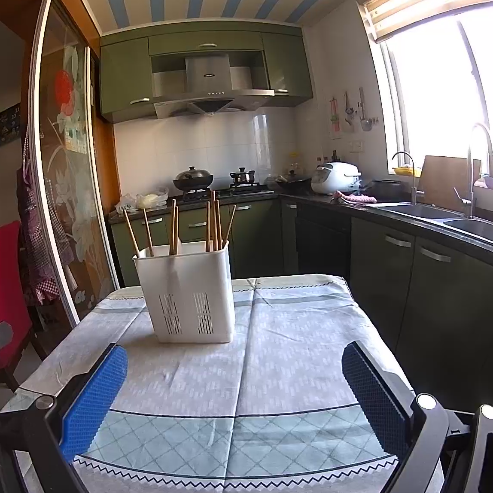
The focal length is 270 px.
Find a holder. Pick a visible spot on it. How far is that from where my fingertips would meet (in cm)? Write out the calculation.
Where the fingertips would meet: pixel (234, 347), depth ≈ 12.9 cm
Holder: pixel (187, 291), depth ≈ 39.2 cm
Ahead = object depth - fingertip depth = 39.2 - 12.9 = 26.3 cm
Right of the fingertips ≈ -6.8 cm
Down from the fingertips ≈ -1.0 cm
Distance = √(ahead² + right² + down²) = √(26.3² + (-6.8)² + (-1.0)²) = 27.2 cm
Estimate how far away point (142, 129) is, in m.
2.03
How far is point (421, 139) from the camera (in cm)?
114.9
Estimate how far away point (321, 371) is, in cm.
33.4
